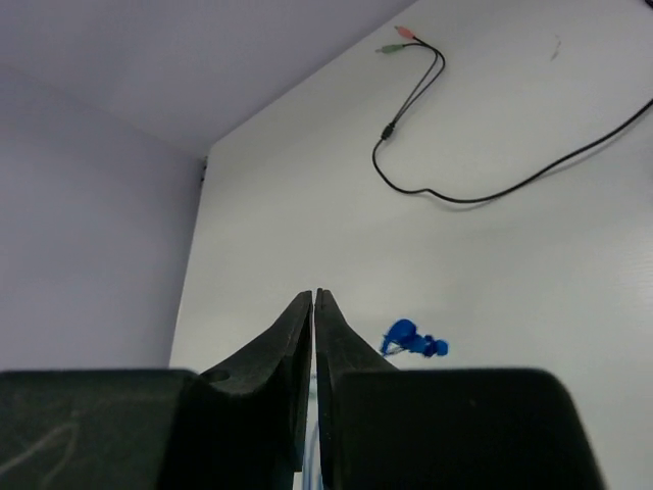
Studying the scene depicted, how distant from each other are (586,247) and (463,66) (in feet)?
0.789

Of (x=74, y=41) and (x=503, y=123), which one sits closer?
(x=503, y=123)

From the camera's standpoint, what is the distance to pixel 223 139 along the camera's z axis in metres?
0.818

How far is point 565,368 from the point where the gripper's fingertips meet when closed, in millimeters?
227

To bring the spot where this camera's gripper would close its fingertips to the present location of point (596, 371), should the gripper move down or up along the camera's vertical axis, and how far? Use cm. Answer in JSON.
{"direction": "down", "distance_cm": 6.4}

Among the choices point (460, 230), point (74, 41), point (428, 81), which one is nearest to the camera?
point (460, 230)

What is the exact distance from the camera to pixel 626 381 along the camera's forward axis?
0.838 ft

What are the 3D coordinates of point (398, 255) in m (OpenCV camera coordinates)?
(0.072, 0.008, 0.417)

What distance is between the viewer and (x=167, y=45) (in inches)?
24.36

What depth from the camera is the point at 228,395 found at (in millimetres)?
40

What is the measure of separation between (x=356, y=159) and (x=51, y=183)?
54.2cm

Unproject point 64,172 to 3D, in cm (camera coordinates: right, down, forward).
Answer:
(-46.6, -13.4, 70.6)

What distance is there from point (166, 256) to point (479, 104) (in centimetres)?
64.3

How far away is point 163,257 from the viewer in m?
0.799

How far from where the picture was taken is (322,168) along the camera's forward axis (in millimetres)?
552

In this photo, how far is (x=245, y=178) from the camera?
2.304 ft

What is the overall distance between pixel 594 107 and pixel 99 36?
0.668 meters

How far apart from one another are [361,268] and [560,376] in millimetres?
219

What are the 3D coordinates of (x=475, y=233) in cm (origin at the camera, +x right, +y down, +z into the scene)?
(13.3, -1.3, 36.2)

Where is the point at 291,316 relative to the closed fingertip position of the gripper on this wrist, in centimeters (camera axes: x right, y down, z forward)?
(-0.5, 0.0, -3.5)

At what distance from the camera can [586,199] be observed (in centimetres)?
30.5

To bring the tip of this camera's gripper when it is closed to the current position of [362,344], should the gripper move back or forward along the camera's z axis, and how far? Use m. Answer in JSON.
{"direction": "back", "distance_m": 0.055}

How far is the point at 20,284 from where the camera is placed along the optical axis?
626mm

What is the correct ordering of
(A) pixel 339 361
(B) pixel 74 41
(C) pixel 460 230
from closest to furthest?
(A) pixel 339 361, (C) pixel 460 230, (B) pixel 74 41

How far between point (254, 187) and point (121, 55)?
29.7 centimetres

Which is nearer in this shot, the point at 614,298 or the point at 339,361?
the point at 339,361

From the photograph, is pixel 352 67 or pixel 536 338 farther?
pixel 352 67
